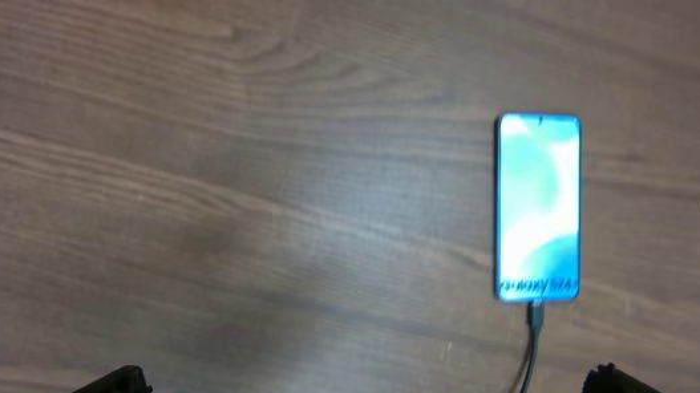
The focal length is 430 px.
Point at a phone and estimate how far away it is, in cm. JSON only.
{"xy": [538, 137], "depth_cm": 36.4}
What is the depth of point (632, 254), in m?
0.39
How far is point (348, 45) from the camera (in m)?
0.35
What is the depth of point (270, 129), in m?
0.34
